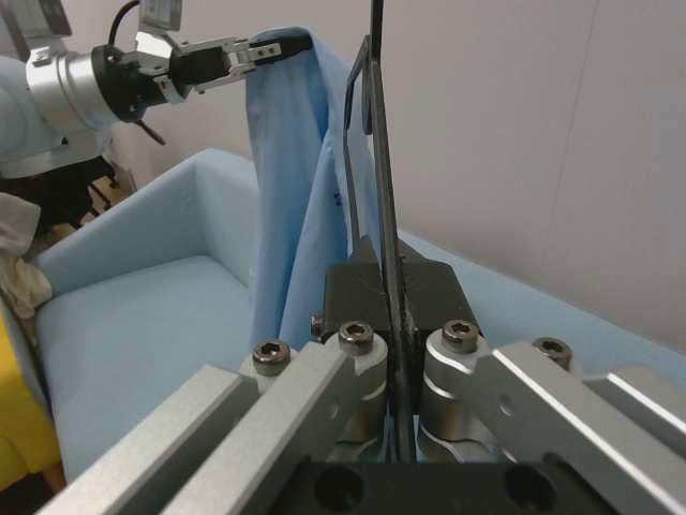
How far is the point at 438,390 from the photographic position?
0.119m

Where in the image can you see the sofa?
(140, 323)

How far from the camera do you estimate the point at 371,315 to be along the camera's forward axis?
5.34 inches

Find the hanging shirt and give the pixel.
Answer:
(295, 161)

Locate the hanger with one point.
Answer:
(381, 161)

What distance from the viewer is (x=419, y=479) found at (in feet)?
0.245

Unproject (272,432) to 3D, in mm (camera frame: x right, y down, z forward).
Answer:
(-13, 34, 81)

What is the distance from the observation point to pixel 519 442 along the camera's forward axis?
0.314 feet

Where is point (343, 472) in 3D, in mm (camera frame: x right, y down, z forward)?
(1, 40, 78)

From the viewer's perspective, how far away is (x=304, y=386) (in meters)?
0.094

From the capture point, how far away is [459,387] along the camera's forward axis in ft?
0.378

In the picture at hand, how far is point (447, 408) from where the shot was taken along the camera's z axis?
4.70 inches

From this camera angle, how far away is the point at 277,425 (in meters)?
0.083
